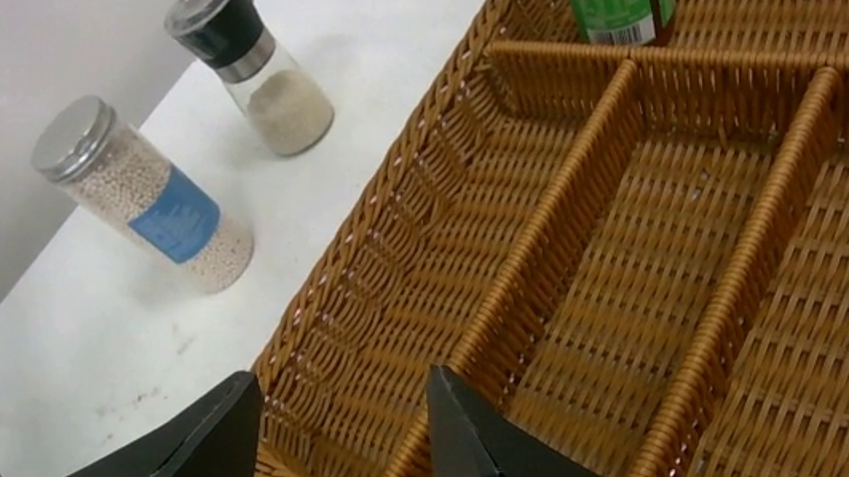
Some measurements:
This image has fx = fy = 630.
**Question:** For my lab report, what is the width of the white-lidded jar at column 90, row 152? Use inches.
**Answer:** 2.2

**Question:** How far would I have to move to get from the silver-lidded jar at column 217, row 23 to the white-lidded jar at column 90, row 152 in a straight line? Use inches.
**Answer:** 4.9

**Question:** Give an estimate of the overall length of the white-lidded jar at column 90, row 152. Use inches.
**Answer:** 6.2

